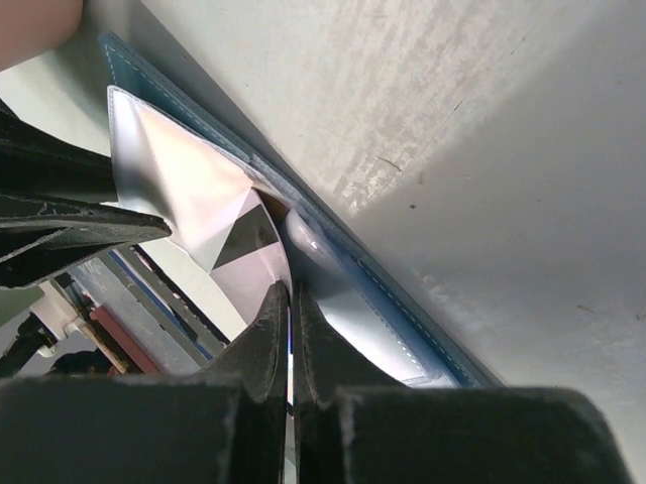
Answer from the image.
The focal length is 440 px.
Question: the depth at the card holder located at (369, 318), in centimeters?
Answer: 13.9cm

Question: Are the camera and the credit card located at (253, 264) separated by more than 30cm? Write 1 for yes and 0 for no.
Answer: 0

Question: Tell me which of pixel (2, 271) and pixel (110, 306) is more distant from the lens.
Answer: Pixel (110, 306)

